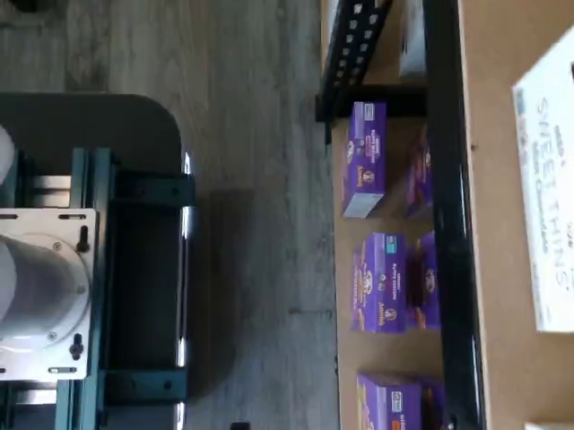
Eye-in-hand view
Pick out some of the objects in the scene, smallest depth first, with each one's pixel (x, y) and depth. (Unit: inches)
- white cardboard box: [543, 98]; 11.2 in
- purple snack box: [384, 402]; 28.6 in
- purple snack box: [378, 301]; 29.7 in
- purple snack box: [363, 172]; 30.9 in
- purple snack box: [423, 313]; 32.4 in
- purple snack box: [420, 197]; 34.8 in
- white cardboard box: [413, 62]; 38.1 in

